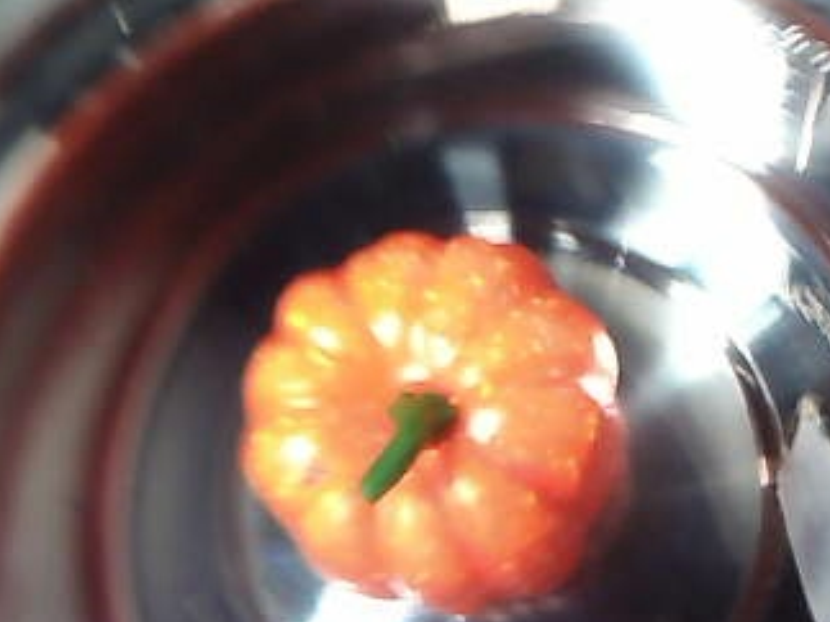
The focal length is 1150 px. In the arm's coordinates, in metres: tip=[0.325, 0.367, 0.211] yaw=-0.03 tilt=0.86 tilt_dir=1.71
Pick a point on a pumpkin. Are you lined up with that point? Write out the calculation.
Pumpkin: at (432, 417)
Where the gripper would land if lowered straight down: (473, 585)
Error right in the picture: about -0.005 m
Error up in the picture: about 0.028 m
Picture right, in the arm's axes = (cos(yaw), sin(yaw)) = (cos(-0.03), sin(-0.03)) = (1.000, -0.030)
Picture up, in the arm's axes = (-sin(yaw), cos(yaw)) = (0.030, 1.000)
Move = error right * picture right + error up * picture up = -0.005 * (1.000, -0.030) + 0.028 * (0.030, 1.000) = (-0.004, 0.028) m
New position = tip + move = (0.325, 0.367) + (-0.004, 0.028) = (0.321, 0.395) m
Length of the move = sqrt((-0.004)^2 + 0.028^2) = 0.028 m
Lined up (within 0.02 m)? 0.028 >= 0.02, so no
